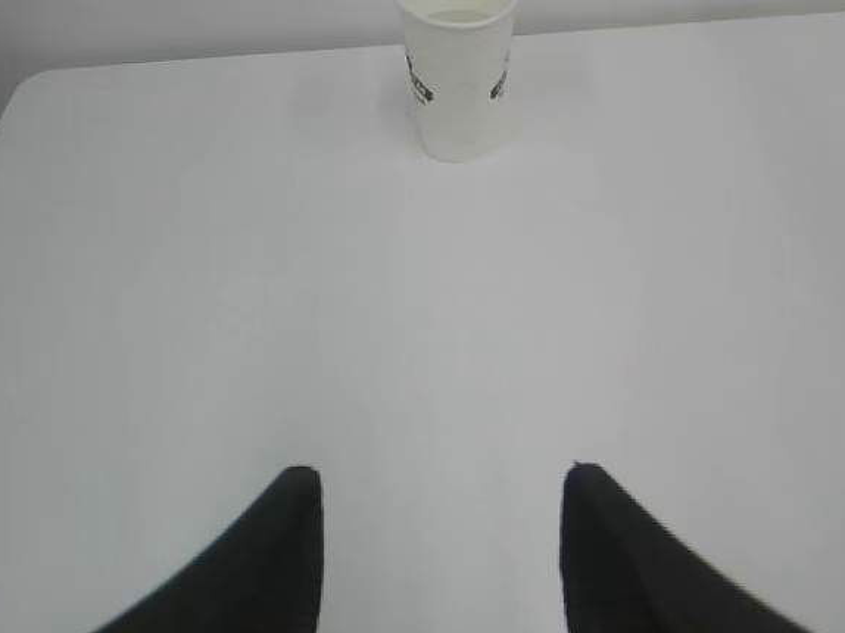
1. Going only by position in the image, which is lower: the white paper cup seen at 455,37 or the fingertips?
The fingertips
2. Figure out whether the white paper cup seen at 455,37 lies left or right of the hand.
Right
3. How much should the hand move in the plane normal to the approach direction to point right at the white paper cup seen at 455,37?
Right 1.2 centimetres / up 8.0 centimetres
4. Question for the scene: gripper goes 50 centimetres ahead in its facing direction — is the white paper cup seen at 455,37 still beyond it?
No
